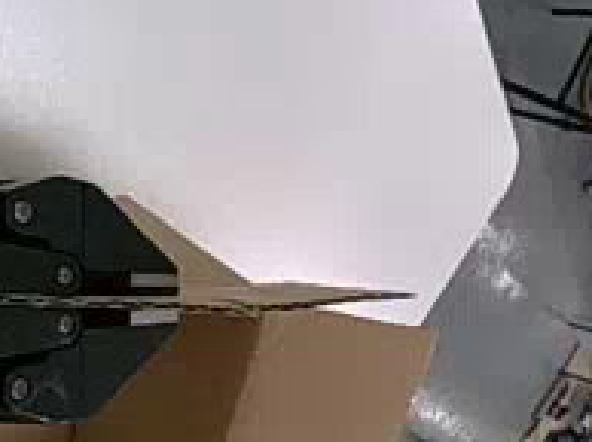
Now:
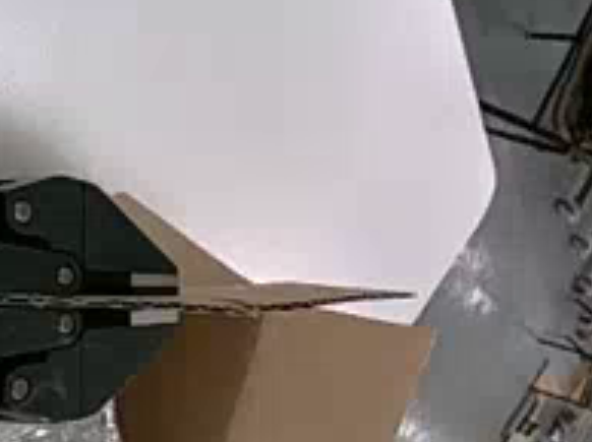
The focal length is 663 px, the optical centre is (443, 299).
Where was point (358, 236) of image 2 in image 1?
[376, 211]
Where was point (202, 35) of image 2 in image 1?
out of view
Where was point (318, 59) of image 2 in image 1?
[329, 25]
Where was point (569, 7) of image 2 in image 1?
out of view
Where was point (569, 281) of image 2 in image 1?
out of view
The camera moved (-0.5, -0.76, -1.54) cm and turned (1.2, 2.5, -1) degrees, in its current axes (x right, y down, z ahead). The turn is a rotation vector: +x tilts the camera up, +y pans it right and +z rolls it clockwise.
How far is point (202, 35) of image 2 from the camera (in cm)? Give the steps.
In image 1: out of view, so can't triangulate
Depth by eye ≈ 33.0 cm
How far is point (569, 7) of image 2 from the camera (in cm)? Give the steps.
In image 1: out of view, so can't triangulate
Depth by eye ≈ 250.2 cm
